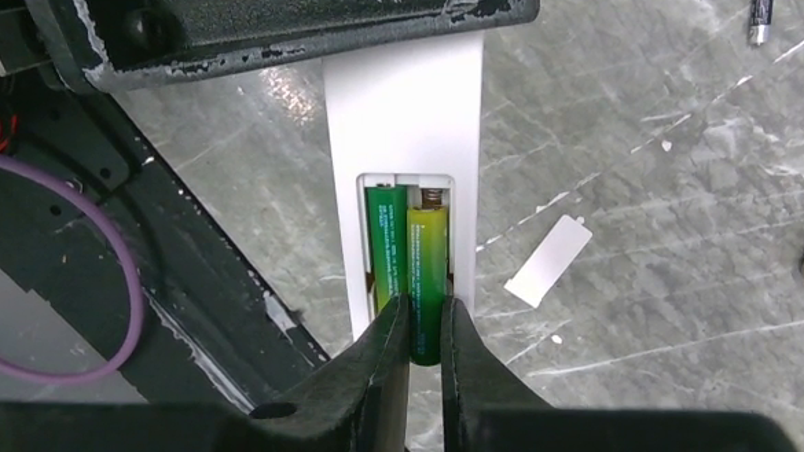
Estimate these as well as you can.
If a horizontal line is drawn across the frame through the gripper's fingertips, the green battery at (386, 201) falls above it.
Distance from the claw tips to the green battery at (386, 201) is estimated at 3.3 cm.
